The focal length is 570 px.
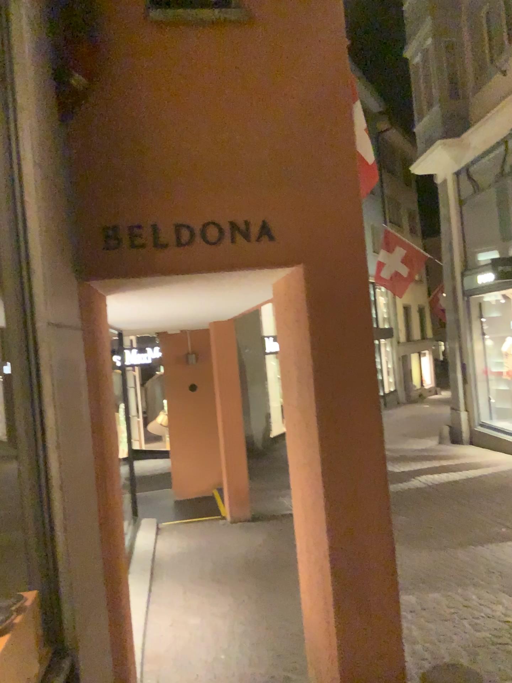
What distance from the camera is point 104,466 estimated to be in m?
2.33

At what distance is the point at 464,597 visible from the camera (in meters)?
4.17

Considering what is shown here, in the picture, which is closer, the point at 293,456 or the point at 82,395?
the point at 82,395

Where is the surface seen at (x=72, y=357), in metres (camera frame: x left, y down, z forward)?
(0.60, 0.08, 1.87)

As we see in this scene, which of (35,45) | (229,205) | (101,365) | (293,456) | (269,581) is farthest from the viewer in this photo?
(269,581)

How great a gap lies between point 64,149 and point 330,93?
115cm

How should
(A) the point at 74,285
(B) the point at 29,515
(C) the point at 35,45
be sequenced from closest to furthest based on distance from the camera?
(B) the point at 29,515, (C) the point at 35,45, (A) the point at 74,285

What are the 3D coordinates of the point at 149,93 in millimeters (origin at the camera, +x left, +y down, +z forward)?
(434, -989, 2336)

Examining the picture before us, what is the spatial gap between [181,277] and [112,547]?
1.16 meters

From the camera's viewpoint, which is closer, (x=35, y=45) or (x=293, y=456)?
(x=35, y=45)

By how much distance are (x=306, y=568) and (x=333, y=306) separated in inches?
56.2

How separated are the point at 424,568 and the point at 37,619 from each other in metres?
3.92

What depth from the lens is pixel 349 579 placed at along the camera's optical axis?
2.40 m

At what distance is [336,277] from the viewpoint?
243cm

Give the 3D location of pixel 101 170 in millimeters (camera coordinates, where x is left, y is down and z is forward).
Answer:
(620, -659, 2295)

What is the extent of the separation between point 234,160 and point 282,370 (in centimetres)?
104

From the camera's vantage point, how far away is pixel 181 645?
3.63 m

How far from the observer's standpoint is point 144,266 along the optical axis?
234 cm

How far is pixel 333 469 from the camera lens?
2.42m

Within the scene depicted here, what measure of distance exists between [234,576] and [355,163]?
12.3ft

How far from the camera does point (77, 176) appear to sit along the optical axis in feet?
7.43

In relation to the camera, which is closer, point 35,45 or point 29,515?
point 29,515

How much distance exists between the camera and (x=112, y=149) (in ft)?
7.57
